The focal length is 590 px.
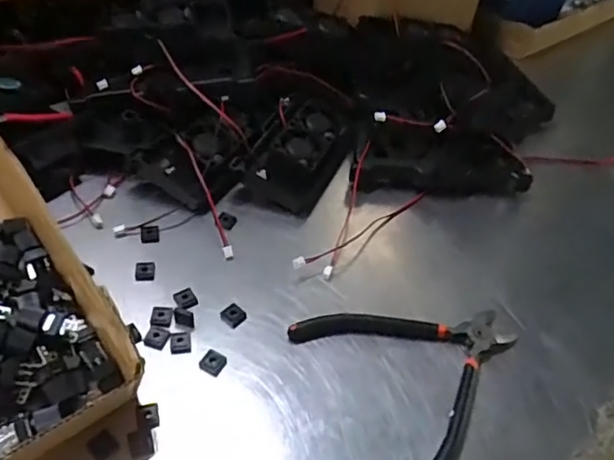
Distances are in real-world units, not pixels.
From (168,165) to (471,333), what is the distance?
267mm

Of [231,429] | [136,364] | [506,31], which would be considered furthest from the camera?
[506,31]

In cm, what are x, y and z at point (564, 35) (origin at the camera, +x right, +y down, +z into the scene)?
(32.5, -24.6, 74.0)

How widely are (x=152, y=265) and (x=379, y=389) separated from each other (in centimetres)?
18.1

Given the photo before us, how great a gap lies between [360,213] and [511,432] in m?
0.206

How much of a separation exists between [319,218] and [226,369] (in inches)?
6.34

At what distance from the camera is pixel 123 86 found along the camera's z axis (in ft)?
1.627

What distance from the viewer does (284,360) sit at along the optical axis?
379mm

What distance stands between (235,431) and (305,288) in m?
0.114

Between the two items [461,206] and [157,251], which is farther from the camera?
[461,206]

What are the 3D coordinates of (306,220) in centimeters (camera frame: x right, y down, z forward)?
(0.0, -0.7, 48.2)

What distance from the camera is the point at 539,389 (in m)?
0.382

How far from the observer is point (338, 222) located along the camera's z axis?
478 millimetres

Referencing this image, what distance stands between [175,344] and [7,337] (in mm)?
98

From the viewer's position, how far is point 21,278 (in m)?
0.360

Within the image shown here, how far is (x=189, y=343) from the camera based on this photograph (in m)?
0.381

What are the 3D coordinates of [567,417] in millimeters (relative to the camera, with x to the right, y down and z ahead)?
(164, 117, 369)

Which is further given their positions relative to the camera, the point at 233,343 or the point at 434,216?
the point at 434,216

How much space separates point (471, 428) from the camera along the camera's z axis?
0.360 metres

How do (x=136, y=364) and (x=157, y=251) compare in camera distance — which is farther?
(x=157, y=251)

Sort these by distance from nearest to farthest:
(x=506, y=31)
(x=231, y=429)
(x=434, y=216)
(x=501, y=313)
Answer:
(x=231, y=429)
(x=501, y=313)
(x=434, y=216)
(x=506, y=31)

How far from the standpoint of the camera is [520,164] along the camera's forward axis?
50.4 cm

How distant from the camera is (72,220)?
0.447m
